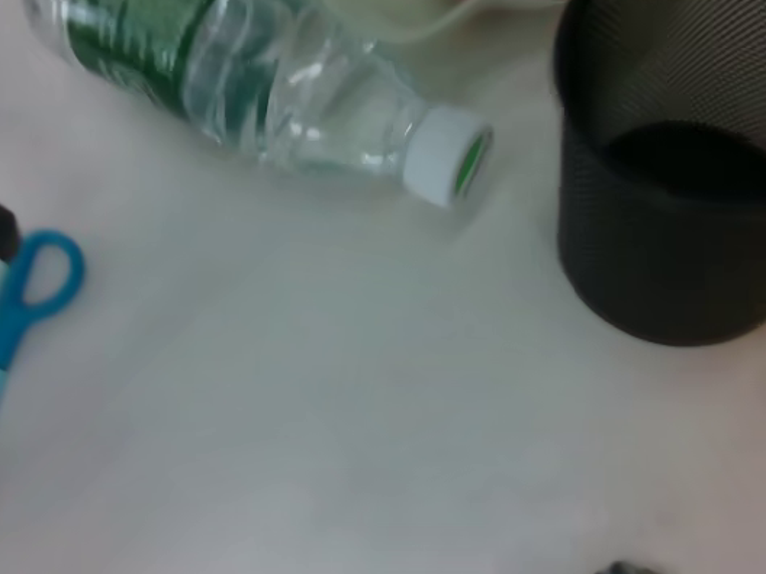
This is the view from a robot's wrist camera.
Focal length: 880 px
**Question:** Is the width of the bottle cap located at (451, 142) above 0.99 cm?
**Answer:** Yes.

